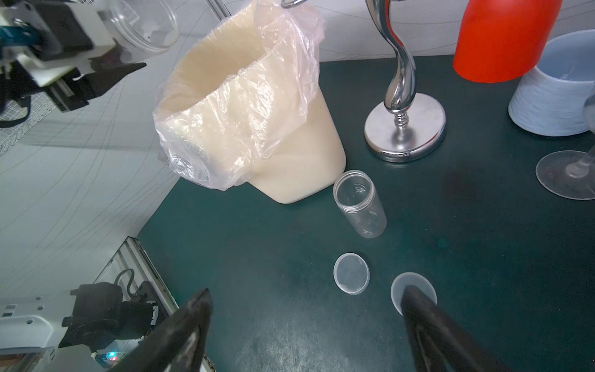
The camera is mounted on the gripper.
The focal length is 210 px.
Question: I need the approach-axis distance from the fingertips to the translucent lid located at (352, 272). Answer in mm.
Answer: ~173 mm.

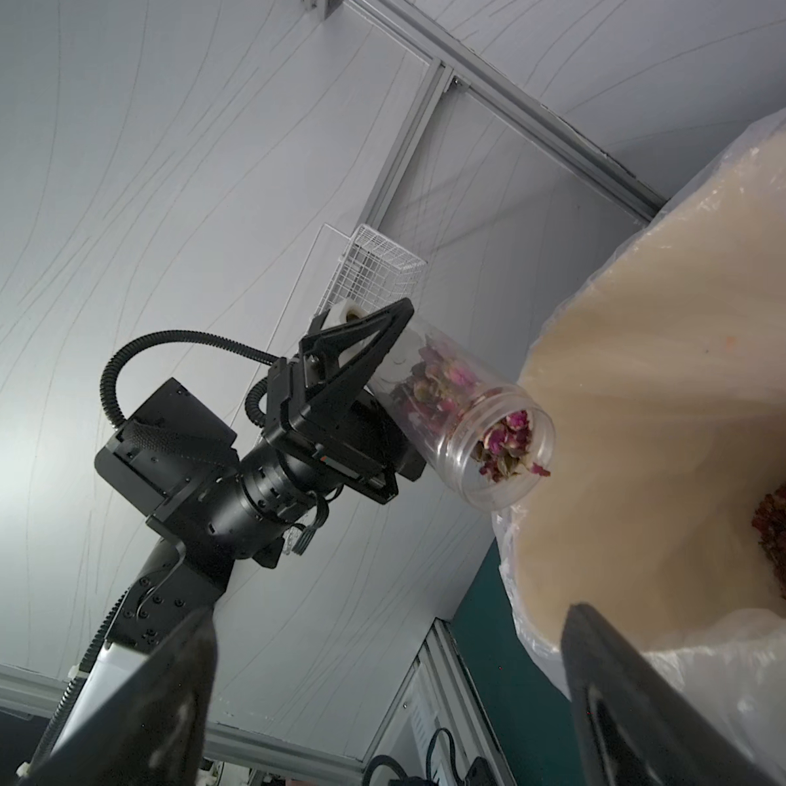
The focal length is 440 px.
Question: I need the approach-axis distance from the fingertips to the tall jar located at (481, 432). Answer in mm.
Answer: ~118 mm.

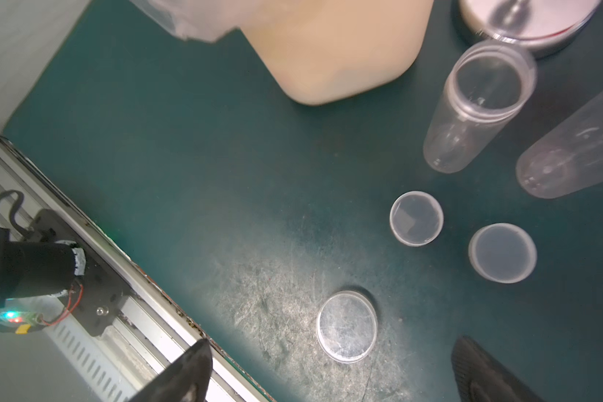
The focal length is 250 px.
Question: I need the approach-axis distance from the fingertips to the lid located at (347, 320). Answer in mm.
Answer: ~130 mm.

